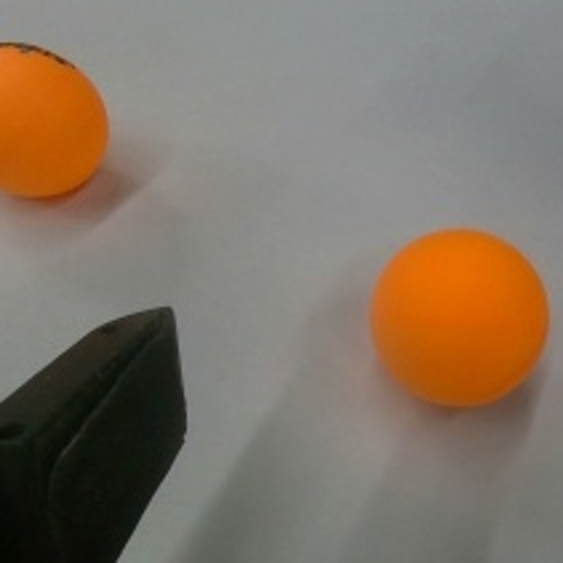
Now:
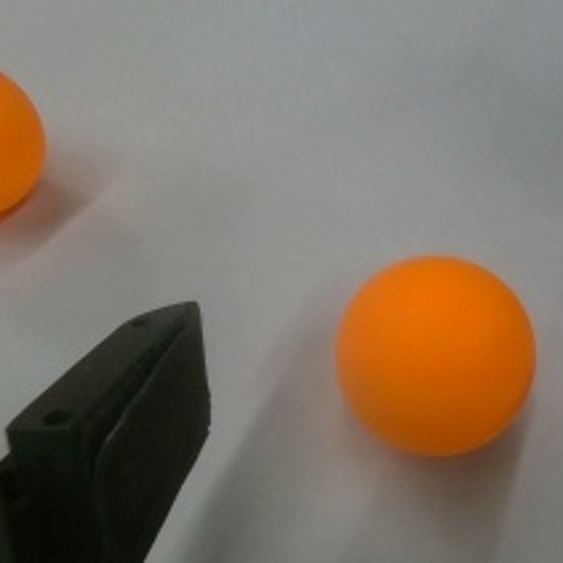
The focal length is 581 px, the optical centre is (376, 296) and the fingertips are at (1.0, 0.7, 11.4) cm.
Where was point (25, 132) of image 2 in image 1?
[91, 122]
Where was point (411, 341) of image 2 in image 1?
[439, 300]
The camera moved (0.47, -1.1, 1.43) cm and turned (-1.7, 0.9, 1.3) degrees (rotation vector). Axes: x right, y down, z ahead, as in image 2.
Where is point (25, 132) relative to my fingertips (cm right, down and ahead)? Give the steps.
Match in image 1: (91, 122)
Lens distortion: small
Without the rotation = (91, 122) rotated by (1.7, -0.9, -1.3) degrees = (73, 108)
Parallax in x = 73 − 25 = 48 px
Pixels from centre = 73 − 376 = -303 px
Depth = (focal length × move right − pixels from centre × move ahead) ÷ parallax = (581 × 0.47 − (-303) × 1.43) ÷ 48 = (273.07 − (-433.29)) ÷ 48 = 706.36 ÷ 48 = 14.7 cm
Right of the camera = (x − centre x) × depth ÷ focal length = (25 − 376) × 14.7 ÷ 581 = -8.9 cm
Down from the camera = (y − centre y) × depth ÷ focal length = (132 − 296) × 14.7 ÷ 581 = -4.1 cm
Offset = (right, down, depth) − fingertips = (-8.9, -4.1, 14.7) − (1.0, 0.7, 11.4) = (-9.9, -4.8, 3.3) cm
Is that point where the fingertips would close? no
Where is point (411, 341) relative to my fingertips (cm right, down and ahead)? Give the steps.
Match in image 1: (439, 300)
Lens distortion: small
Without the rotation = (439, 300) rotated by (1.7, -0.9, -1.3) degrees = (430, 281)
Parallax in y = 281 − 341 = -60 px
Pixels from centre = 281 − 296 = -15 px
Depth = (focal length × move down − pixels from centre × move ahead) ÷ parallax = (581 × (-1.1) − (-15) × 1.43) ÷ (-60) = (-639.1 − (-21.45)) ÷ (-60) = -617.65 ÷ (-60) = 10.3 cm
Right of the camera = (x − centre x) × depth ÷ focal length = (411 − 376) × 10.3 ÷ 581 = 0.6 cm
Down from the camera = (y − centre y) × depth ÷ focal length = (341 − 296) × 10.3 ÷ 581 = 0.8 cm
Offset = (right, down, depth) − fingertips = (0.6, 0.8, 10.3) − (1.0, 0.7, 11.4) = (-0.4, 0.1, -1.1) cm
Is that point where the fingertips would close? yes
